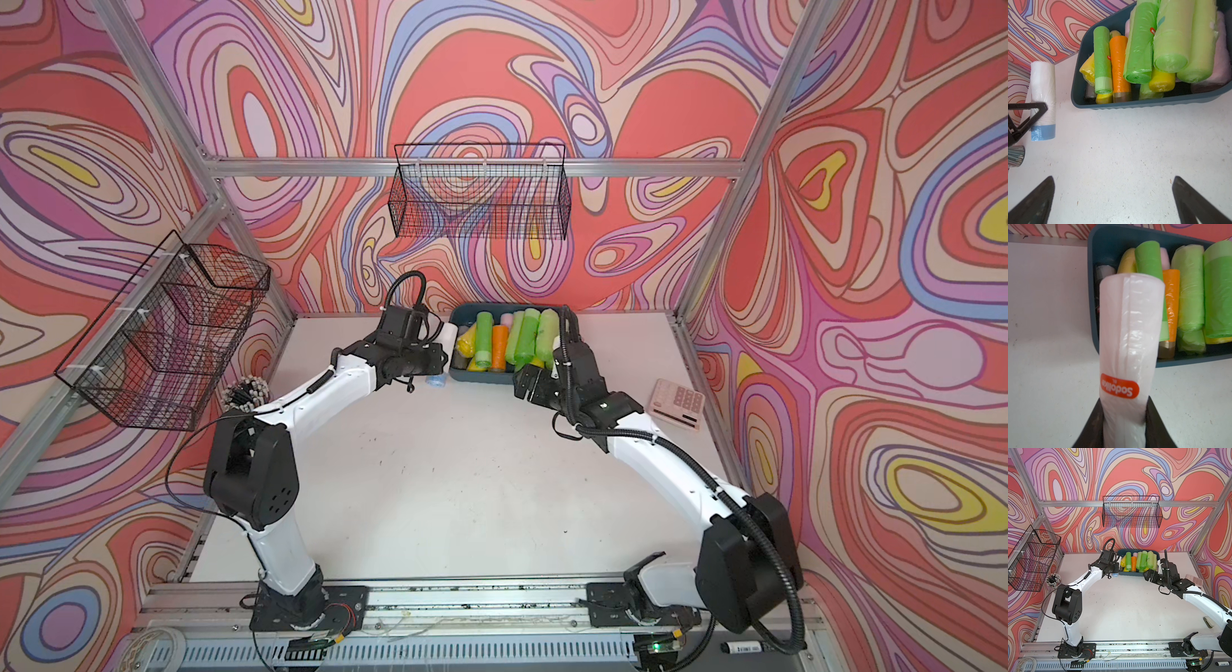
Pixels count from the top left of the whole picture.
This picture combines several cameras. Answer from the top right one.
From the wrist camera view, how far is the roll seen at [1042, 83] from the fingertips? 23.6 centimeters from the fingertips.
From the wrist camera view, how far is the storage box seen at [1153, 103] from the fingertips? 16.0 centimeters from the fingertips.
